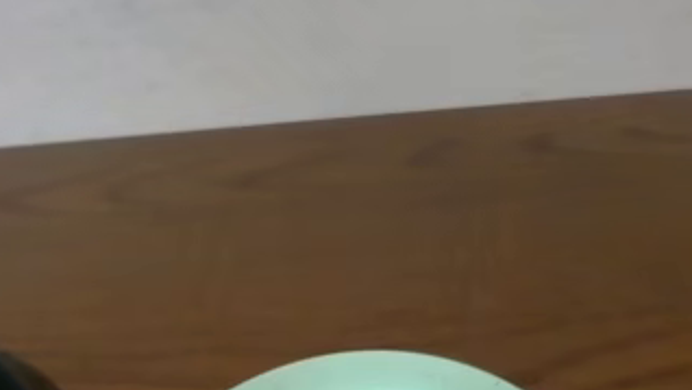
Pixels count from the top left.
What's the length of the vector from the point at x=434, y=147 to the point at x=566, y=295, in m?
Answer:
0.21 meters.
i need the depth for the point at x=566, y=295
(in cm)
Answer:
38 centimeters.
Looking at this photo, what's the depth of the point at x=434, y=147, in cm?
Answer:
57 centimeters.
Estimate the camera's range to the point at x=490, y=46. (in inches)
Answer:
23 inches.
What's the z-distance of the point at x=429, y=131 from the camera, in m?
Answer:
0.59 meters.
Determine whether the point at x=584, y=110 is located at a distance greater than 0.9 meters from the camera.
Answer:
No.
